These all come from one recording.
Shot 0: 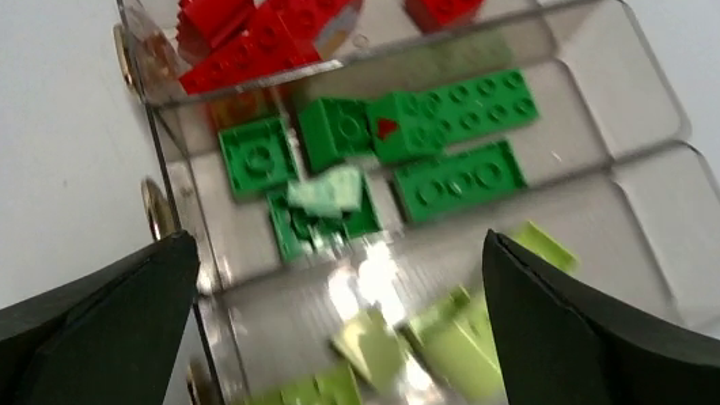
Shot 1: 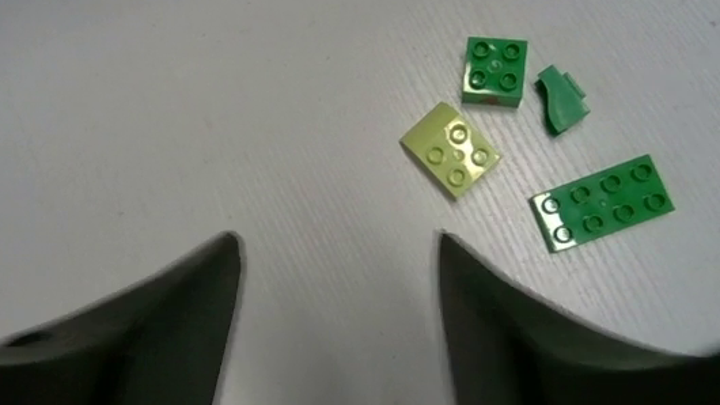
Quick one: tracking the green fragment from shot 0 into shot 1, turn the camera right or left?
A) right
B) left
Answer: A)
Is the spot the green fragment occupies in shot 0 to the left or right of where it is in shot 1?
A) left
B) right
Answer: A)
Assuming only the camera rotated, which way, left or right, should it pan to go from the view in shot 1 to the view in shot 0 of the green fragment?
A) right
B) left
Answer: A)
